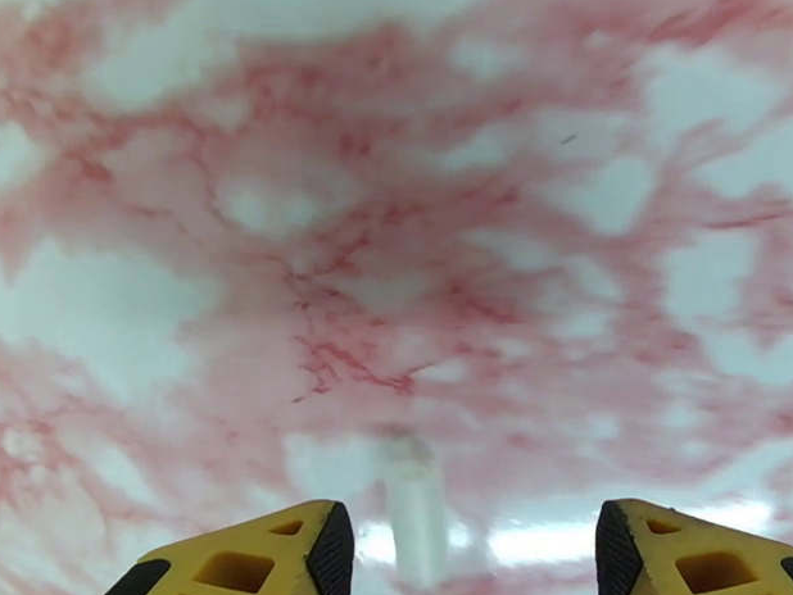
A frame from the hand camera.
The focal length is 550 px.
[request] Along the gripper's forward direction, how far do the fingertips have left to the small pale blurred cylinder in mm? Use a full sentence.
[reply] Along where the gripper points, the separation between its tips and the small pale blurred cylinder is 35 mm.
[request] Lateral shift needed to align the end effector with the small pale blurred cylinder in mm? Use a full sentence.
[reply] To line the gripper up with the small pale blurred cylinder, it needs to move 19 mm left.
